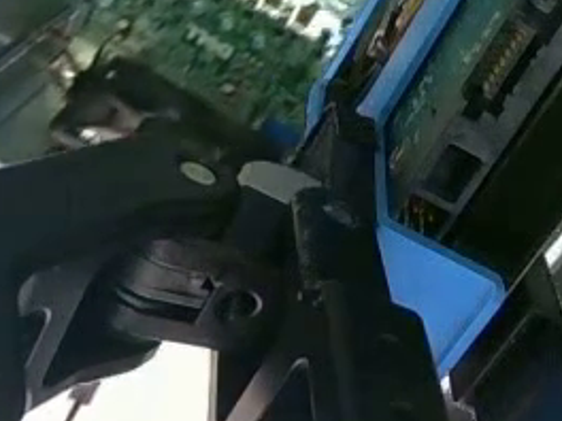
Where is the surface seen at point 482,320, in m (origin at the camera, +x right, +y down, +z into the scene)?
(0.030, 0.016, 0.123)

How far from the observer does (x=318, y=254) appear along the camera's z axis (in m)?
0.107

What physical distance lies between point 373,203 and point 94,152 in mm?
41

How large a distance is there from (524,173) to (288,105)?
35.8 centimetres

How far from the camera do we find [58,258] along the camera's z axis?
0.303 ft

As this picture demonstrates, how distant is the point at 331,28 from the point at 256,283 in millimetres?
357

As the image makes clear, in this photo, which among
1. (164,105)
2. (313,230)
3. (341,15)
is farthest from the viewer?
(341,15)

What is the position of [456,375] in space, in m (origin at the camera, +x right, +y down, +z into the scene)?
(0.028, 0.027, 0.133)

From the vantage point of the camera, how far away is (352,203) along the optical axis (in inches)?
4.89

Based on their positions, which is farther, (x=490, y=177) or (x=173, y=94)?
(x=173, y=94)

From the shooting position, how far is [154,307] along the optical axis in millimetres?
111

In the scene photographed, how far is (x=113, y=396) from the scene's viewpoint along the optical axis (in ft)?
2.024

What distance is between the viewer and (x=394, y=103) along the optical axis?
15.6 cm

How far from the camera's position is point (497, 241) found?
0.130m

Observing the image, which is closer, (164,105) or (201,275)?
(201,275)

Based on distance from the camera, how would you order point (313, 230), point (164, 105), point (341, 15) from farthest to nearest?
point (341, 15) > point (164, 105) > point (313, 230)

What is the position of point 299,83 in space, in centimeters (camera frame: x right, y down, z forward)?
(1.1, -6.9, 47.0)

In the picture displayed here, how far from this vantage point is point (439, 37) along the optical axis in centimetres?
14.8

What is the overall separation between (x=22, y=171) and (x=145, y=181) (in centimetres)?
1.5

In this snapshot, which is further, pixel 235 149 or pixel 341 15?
pixel 341 15

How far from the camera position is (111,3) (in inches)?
18.29

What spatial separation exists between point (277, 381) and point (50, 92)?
35.7 centimetres
